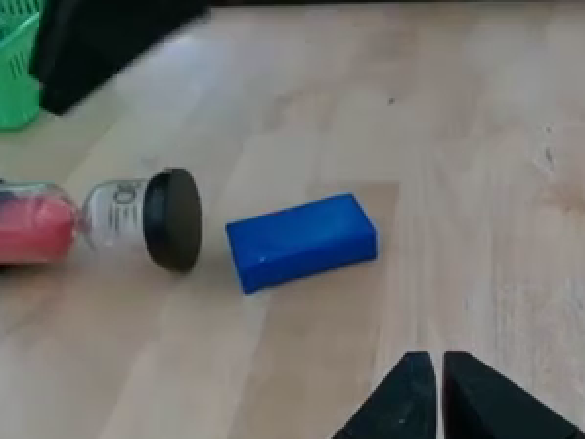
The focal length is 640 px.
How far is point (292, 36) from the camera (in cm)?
50.0
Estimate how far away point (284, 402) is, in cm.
22.9
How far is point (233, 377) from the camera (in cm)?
23.9
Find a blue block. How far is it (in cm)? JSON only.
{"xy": [292, 243], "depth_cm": 27.3}
